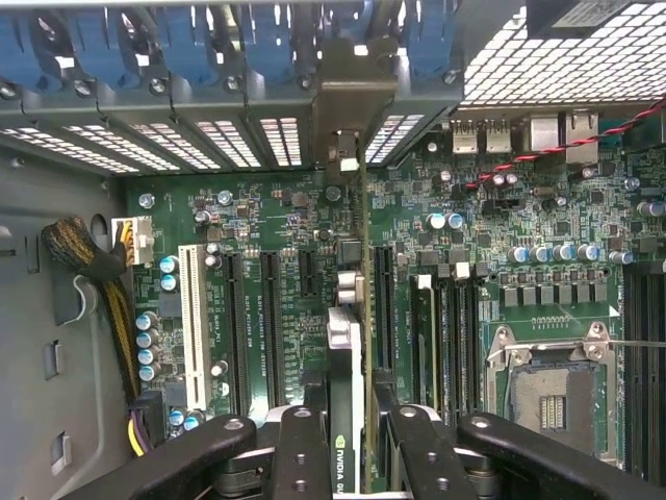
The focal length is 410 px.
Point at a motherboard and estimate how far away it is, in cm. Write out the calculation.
Location: (497, 275)
Endpoints: (134, 270), (646, 305)
Apparent span = sqrt((646 - 134)^2 + (305 - 270)^2) = 513 px
Physical span ≈ 28.9 cm
Depth = focal length * physical span / apparent span = 410 * 28.9 / 513 = 23.1 cm
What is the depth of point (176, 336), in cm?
22.2
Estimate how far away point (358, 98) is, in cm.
11.3
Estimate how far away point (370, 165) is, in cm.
21.7
